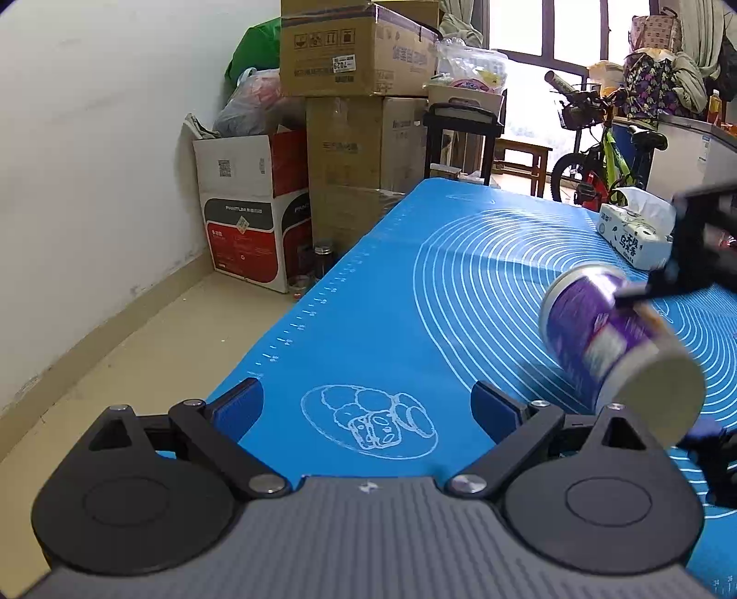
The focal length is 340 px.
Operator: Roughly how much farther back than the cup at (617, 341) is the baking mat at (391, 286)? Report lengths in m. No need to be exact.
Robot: 0.17m.
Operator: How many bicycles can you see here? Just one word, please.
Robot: One
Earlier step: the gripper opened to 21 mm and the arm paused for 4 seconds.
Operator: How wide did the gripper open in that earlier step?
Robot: It opened to 21 mm.
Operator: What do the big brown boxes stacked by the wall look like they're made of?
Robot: They seem to be made of cardboard.
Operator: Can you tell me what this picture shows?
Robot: A black two-fingered gripper reaches over a blue mat with white line patterns, where a purple and white cylindrical container is tilted near another dark gripper, with stacked boxes and a bicycle in the background.
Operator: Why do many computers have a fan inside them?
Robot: The fan moves air through the computer to keep its parts from overheating.
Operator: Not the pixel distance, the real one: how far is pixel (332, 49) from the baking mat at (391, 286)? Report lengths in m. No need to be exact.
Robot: 0.63m.
